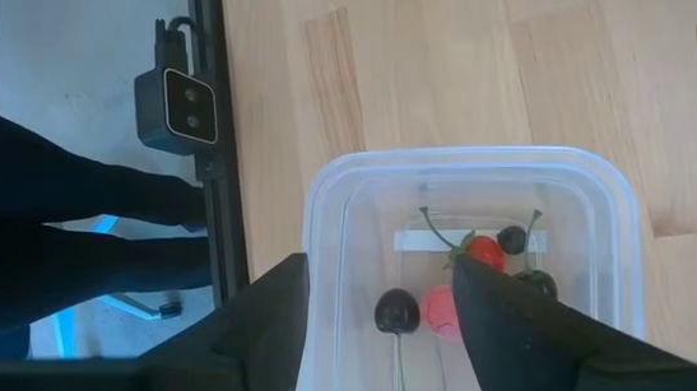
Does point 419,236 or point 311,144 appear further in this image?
point 311,144

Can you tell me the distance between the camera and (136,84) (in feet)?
0.834

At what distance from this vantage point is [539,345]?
0.066m

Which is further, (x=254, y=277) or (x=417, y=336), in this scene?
(x=254, y=277)

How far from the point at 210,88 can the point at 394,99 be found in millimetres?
125

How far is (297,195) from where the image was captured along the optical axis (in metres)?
0.274

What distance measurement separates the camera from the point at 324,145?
27.0 cm

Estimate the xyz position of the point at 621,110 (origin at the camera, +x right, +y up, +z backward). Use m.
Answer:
(0.141, 0.044, -0.212)

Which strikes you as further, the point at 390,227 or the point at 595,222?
the point at 390,227

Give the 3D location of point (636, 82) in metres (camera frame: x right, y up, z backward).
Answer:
(0.148, 0.058, -0.211)

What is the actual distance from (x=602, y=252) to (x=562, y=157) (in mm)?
38

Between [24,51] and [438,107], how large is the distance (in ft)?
5.987

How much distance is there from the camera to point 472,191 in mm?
234

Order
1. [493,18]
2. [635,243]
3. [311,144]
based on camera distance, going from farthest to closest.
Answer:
[311,144]
[493,18]
[635,243]

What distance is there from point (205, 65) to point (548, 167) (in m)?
0.248

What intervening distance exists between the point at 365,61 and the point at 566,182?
6.10 inches

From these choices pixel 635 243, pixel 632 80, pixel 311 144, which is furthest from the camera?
pixel 311 144

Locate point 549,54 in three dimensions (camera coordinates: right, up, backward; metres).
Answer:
(0.111, 0.078, -0.227)

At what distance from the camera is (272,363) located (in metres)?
0.071

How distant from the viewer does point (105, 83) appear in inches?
53.12

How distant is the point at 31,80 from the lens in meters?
1.481

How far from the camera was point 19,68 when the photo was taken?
1.511m

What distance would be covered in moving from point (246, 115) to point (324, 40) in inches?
2.95
